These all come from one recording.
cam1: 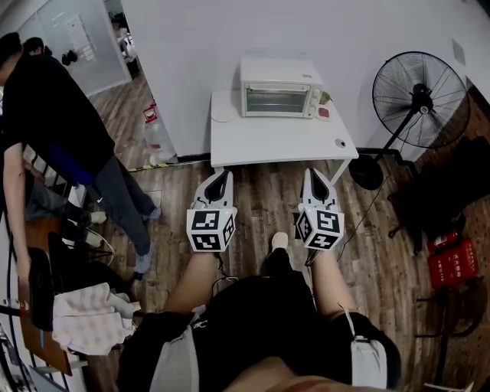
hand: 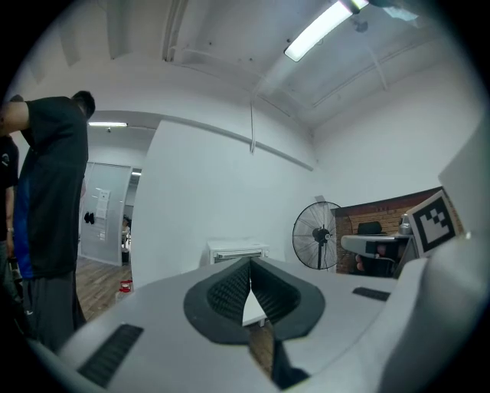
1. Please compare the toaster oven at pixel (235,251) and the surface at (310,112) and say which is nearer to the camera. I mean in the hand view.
The toaster oven at pixel (235,251).
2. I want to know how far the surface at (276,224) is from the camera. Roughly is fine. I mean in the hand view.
1.3 meters.
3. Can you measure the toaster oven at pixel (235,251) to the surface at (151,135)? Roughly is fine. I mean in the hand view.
1.7 meters.
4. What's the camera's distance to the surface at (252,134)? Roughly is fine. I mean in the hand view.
1.3 meters.
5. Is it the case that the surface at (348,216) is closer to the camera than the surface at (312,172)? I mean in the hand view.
Yes.
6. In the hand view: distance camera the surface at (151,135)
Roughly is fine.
1.2 meters.
